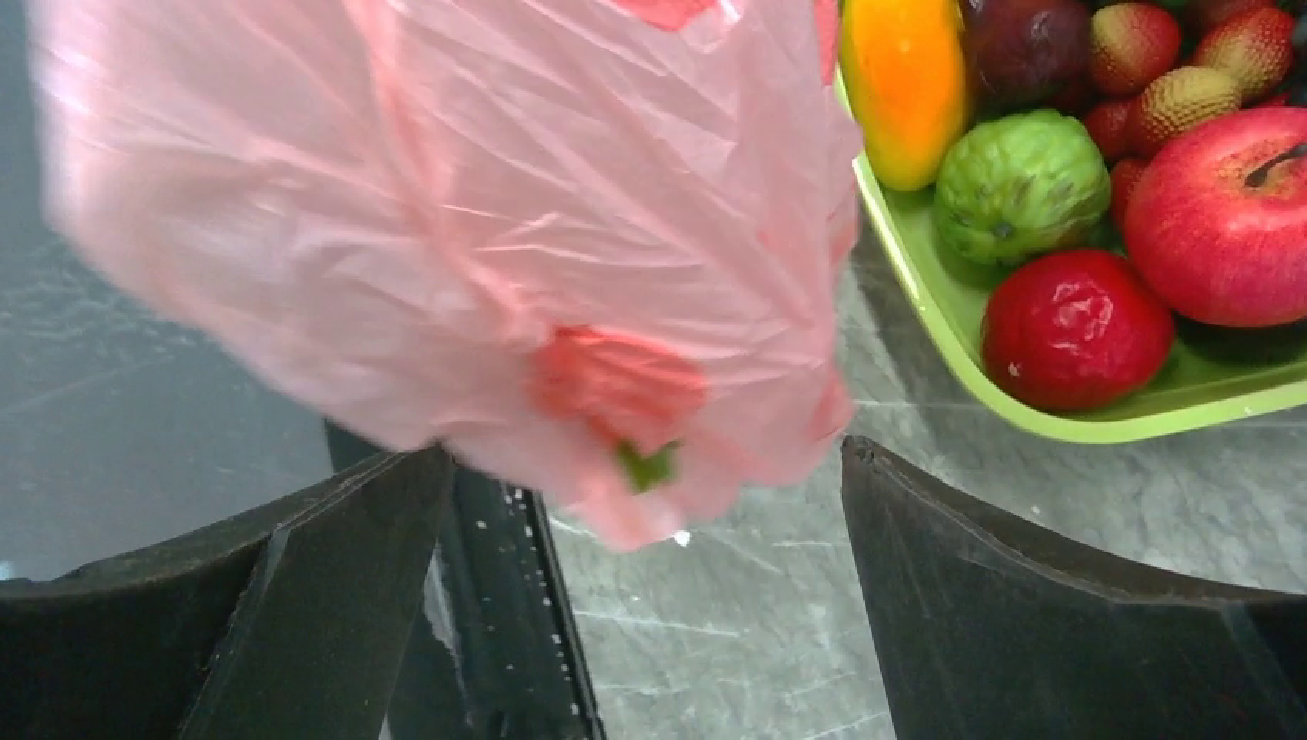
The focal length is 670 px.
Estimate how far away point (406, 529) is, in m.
0.13
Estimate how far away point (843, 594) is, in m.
0.35
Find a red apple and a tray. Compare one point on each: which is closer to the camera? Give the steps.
Red apple: at (1213, 230), depth ~ 23.5 cm
Tray: at (1209, 401), depth ~ 26.0 cm
Comparison: 23.5 < 26.0
Closer to the camera: red apple
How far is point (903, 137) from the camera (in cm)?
32.8
